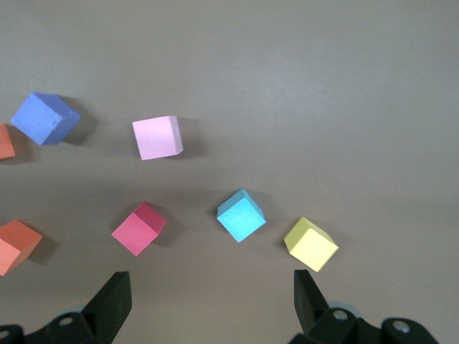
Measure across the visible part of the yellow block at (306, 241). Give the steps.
True size ≈ 8.2 cm
Edge pixels: (291, 229), (328, 259)
Apparent size = √((328 − 291)² + (259 − 229)²) = 48 px
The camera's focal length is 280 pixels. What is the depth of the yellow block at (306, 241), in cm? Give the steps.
Distance from the camera = focal length × true size / apparent size = 280 × 8.2 / 48 = 47.8 cm
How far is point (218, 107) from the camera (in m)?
0.49
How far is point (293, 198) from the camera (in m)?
0.52
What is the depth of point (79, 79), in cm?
47.7
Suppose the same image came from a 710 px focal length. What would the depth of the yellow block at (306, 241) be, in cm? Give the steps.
Distance from the camera = focal length × true size / apparent size = 710 × 8.2 / 48 = 121.3 cm
